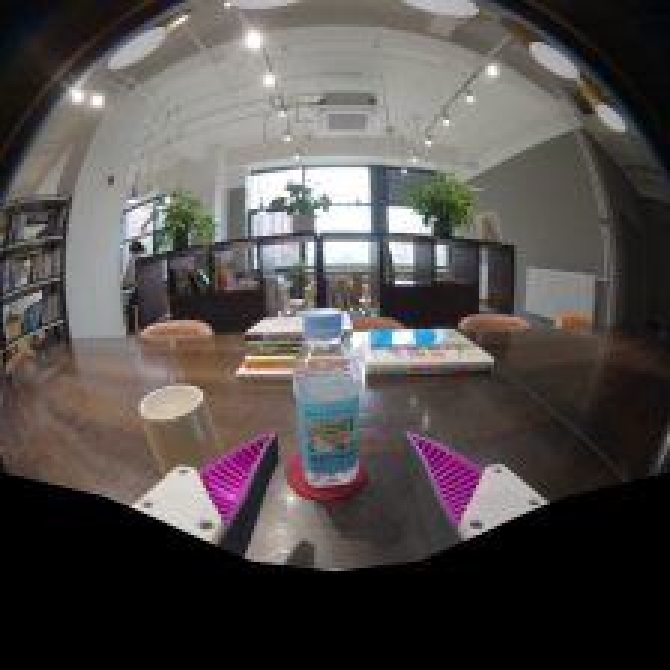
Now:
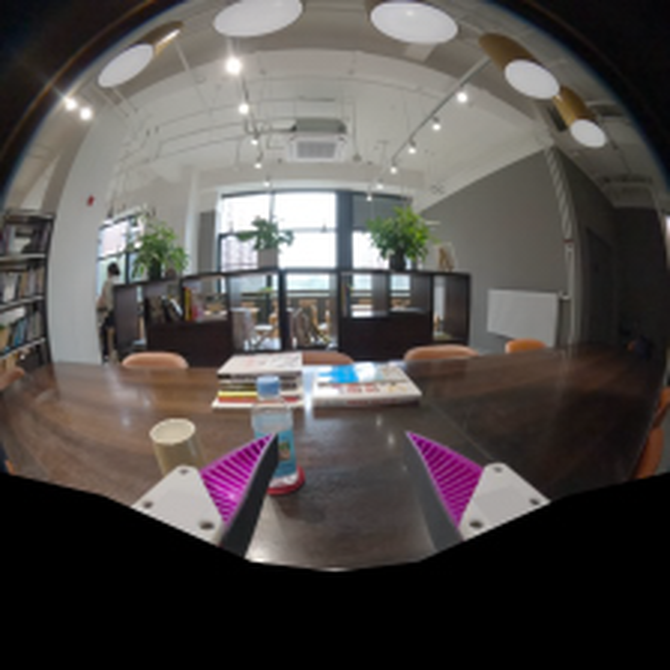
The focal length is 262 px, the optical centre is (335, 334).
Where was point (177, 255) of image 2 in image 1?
[206, 225]
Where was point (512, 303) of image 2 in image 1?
[551, 283]
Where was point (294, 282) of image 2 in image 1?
[330, 253]
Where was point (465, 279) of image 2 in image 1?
[510, 251]
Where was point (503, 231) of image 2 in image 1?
[540, 209]
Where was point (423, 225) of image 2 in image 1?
[466, 192]
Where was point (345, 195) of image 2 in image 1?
[378, 171]
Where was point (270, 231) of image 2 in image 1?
[305, 196]
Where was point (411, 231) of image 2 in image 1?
[453, 198]
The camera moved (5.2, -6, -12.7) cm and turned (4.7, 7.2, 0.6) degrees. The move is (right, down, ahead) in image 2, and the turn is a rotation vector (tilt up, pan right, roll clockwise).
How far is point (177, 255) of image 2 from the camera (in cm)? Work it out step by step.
Same point in image 1: (206, 225)
Lens distortion: too large to triangulate
Depth ~ 177.2 cm
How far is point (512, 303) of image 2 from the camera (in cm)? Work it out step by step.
Same point in image 1: (551, 283)
Lens distortion: too large to triangulate
Depth ~ 310.6 cm
